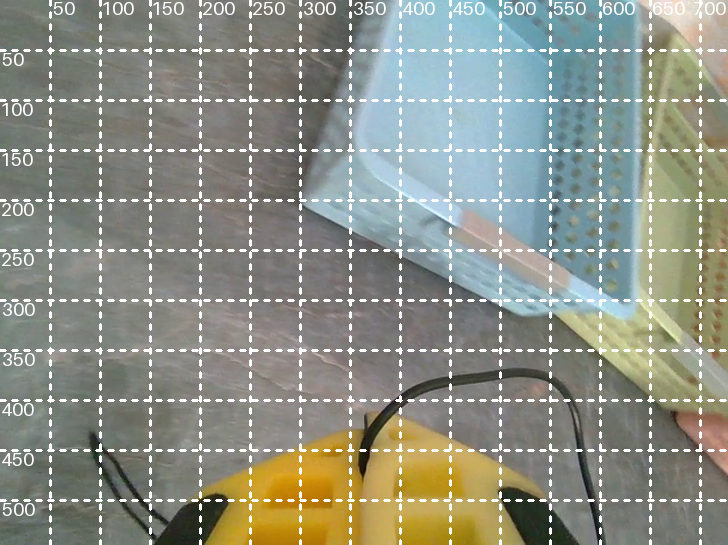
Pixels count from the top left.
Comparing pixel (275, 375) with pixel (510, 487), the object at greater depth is pixel (275, 375).
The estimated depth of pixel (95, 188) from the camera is 21.2 cm.
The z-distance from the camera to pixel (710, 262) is 45.4 cm.
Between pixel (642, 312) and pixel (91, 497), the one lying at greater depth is pixel (642, 312).
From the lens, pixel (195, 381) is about 21.7 cm away.
